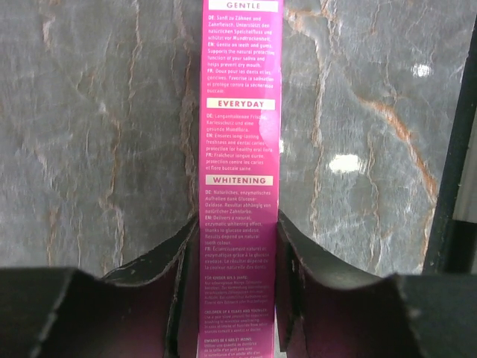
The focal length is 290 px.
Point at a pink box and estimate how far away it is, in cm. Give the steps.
Location: (241, 74)
Opposite edges: (199, 178), (279, 179)
Apparent span = √((279 - 199)² + (179 - 178)²) = 80 px
True span ≈ 3.2 cm
Distance from the camera = focal length × true span / apparent span = 290 × 3.2 / 80 = 11.6 cm
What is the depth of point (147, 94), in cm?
14.4
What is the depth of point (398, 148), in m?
0.169
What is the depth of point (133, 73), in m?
0.142
